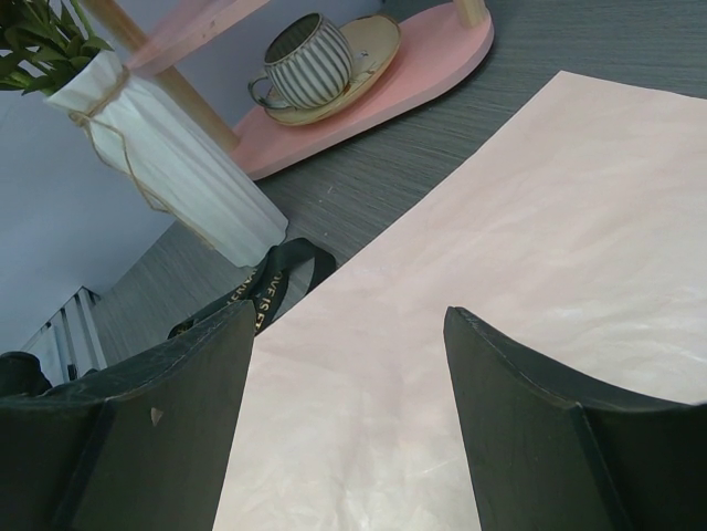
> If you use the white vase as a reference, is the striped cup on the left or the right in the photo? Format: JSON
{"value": "right"}
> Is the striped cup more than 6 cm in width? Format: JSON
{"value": true}
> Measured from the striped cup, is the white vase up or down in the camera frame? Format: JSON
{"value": "down"}
